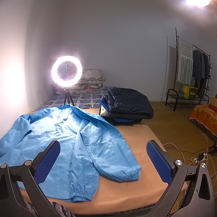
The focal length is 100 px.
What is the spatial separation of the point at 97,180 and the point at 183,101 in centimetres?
297.8

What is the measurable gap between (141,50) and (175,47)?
3.424 ft

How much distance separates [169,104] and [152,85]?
26.52 inches

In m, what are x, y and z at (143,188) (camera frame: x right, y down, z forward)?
(0.129, 0.277, 0.268)

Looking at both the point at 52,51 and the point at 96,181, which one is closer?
the point at 96,181

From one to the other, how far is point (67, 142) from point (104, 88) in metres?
1.654

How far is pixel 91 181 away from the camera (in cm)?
27.2

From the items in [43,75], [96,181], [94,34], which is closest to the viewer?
[96,181]

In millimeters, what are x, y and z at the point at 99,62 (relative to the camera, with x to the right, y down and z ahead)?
(-170, -867, 1821)

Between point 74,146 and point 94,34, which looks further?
point 94,34

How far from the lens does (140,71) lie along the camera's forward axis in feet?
6.659

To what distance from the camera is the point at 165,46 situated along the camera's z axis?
185.4 centimetres

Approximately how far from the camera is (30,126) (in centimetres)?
51.2

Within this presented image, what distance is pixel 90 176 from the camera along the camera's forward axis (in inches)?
11.37

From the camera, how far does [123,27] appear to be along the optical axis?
63.49 inches

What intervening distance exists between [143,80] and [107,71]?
0.823 metres

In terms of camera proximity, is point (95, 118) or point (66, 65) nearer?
point (95, 118)

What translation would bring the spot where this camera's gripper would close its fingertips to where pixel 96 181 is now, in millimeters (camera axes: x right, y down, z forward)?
(-32, 201, 150)

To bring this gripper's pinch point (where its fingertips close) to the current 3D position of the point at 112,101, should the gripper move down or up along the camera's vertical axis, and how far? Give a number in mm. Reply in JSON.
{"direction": "up", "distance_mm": 81}

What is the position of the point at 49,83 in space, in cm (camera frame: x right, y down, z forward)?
(-97.6, -42.3, 147.4)

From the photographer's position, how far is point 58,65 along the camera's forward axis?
92.8cm

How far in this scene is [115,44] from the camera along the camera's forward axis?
5.696ft

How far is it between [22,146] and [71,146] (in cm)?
28.7

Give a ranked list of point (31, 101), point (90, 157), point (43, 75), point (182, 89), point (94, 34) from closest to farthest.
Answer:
1. point (90, 157)
2. point (31, 101)
3. point (43, 75)
4. point (94, 34)
5. point (182, 89)

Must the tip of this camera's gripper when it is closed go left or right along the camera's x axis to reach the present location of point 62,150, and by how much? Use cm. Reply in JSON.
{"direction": "left", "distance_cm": 20.2}

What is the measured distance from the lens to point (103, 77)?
189.3 centimetres

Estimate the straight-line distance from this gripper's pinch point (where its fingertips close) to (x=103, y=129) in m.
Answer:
0.451
